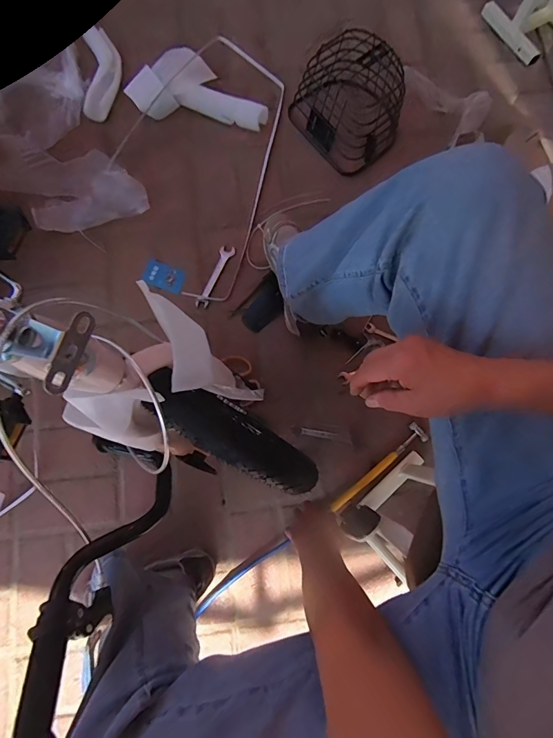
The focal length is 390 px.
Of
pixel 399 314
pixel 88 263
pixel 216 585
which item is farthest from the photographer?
pixel 88 263

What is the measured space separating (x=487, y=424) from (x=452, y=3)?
1.21 metres

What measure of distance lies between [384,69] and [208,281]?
587 mm

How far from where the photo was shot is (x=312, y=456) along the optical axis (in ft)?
2.55

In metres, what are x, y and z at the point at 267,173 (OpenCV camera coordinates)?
(-0.020, -0.448, 0.897)

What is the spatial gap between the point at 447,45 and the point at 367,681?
1.30m

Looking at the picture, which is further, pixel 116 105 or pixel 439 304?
pixel 116 105

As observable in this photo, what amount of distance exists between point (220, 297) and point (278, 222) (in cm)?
20.5

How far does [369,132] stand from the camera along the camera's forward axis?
84.1 cm

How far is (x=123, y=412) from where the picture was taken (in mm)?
427

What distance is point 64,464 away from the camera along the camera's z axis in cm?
75.5

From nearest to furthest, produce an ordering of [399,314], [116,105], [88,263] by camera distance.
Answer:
[399,314] → [88,263] → [116,105]

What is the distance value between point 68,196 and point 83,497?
2.122 feet

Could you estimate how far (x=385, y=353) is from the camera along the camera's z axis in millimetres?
358

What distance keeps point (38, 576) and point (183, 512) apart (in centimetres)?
29.4

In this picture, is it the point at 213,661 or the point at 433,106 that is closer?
the point at 213,661

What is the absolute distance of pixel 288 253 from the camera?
25.37 inches

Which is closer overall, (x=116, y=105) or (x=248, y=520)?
(x=248, y=520)

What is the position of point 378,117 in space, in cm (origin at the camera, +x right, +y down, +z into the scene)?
(21.9, -54.1, 84.2)

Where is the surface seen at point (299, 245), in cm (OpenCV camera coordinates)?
(3.7, -19.6, 62.2)

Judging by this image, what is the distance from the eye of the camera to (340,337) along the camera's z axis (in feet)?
2.65

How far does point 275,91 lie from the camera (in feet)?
3.07

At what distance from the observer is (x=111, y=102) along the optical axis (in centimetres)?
90.1
